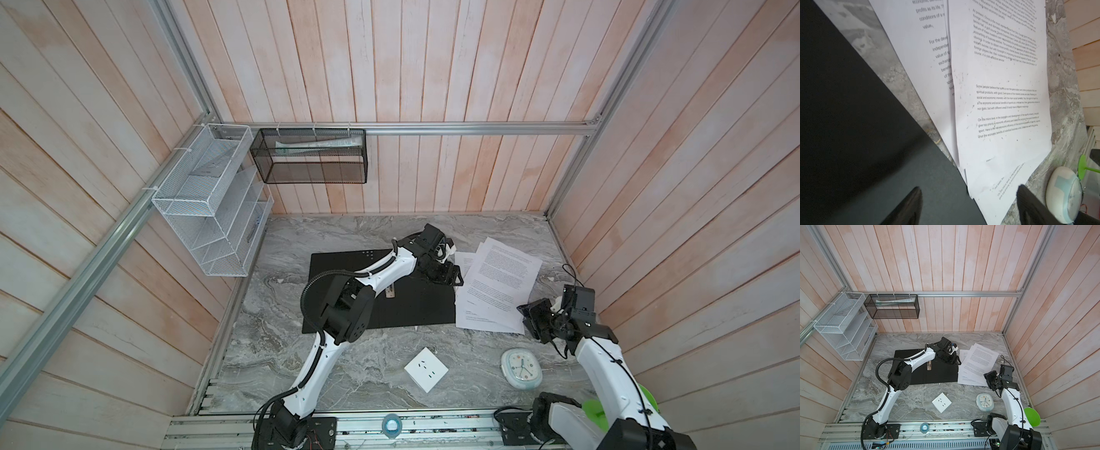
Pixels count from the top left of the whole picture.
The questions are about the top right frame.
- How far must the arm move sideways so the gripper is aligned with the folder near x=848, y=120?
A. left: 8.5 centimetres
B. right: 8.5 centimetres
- A. left: 8.5 centimetres
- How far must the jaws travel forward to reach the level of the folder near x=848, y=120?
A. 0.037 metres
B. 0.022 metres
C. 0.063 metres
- B. 0.022 metres
